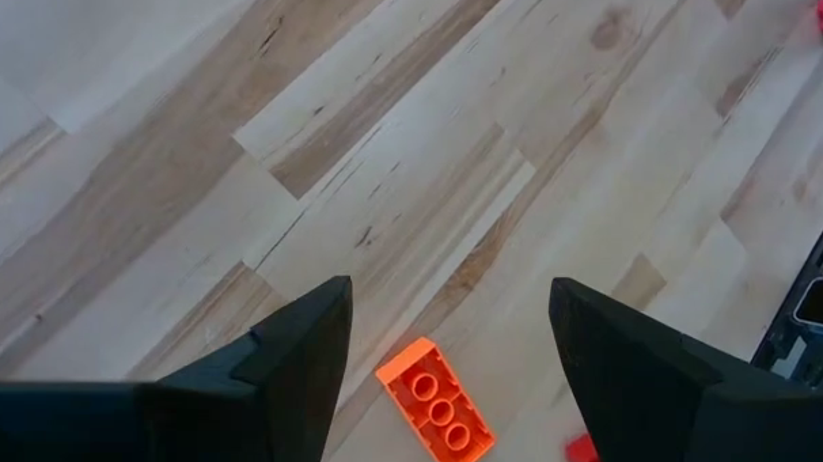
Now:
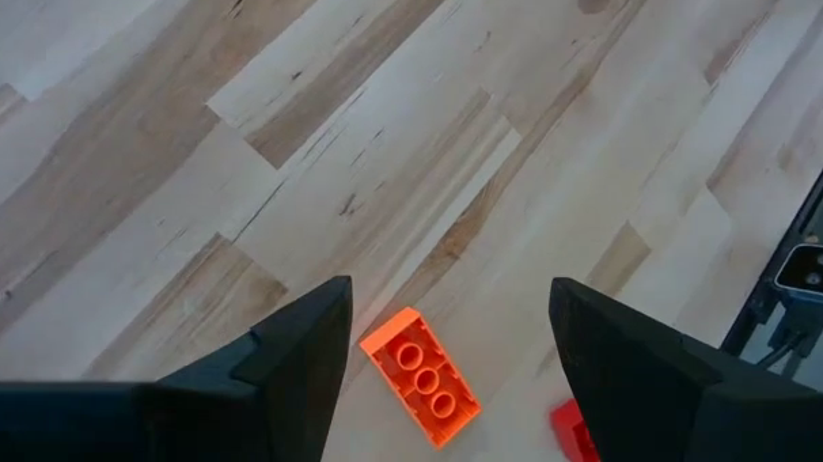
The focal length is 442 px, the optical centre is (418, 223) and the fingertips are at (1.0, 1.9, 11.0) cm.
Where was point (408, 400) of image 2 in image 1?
[422, 431]
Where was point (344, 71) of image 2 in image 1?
[364, 106]
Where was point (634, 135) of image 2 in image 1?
[647, 167]
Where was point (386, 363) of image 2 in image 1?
[401, 393]
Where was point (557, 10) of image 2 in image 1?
[570, 46]
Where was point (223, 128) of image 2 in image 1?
[248, 160]
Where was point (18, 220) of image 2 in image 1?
[52, 247]
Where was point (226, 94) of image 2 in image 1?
[251, 128]
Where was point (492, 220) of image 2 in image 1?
[506, 252]
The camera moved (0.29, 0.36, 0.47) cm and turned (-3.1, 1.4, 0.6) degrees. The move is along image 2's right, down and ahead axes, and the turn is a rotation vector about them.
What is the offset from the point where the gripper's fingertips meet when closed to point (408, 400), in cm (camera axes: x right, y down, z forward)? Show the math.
In image 1: (422, 431)
Lens distortion: small
Corrected for the turn = (422, 431) rotated by (3.1, -1.4, -0.6) degrees = (413, 402)
Shift in x = 413 - 408 = 5 px, too small to triangulate
Estimated depth: about 21.9 cm
Right of the camera = (x - centre x) * depth / focal length = (408 - 418) * 21.9 / 442 = -0.5 cm
Down from the camera = (y - centre y) * depth / focal length = (400 - 223) * 21.9 / 442 = 8.8 cm
From the fingertips = (right, down, depth) - fingertips = (-0.5, 8.8, 21.9) - (1.0, 1.9, 11.0) = (-1.5, 6.9, 10.9) cm
Between the fingers? no
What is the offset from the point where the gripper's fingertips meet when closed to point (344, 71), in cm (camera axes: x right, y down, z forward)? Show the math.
In image 1: (364, 106)
Lens distortion: small
Corrected for the turn = (364, 106) rotated by (3.1, -1.4, -0.6) degrees = (351, 80)
Shift in y = 80 - 71 = 9 px, too small to triangulate
Estimated depth: about 22.6 cm
Right of the camera = (x - centre x) * depth / focal length = (344 - 418) * 22.6 / 442 = -3.8 cm
Down from the camera = (y - centre y) * depth / focal length = (71 - 223) * 22.6 / 442 = -7.8 cm
From the fingertips = (right, down, depth) - fingertips = (-3.8, -7.8, 22.6) - (1.0, 1.9, 11.0) = (-4.8, -9.7, 11.6) cm
Between the fingers? no
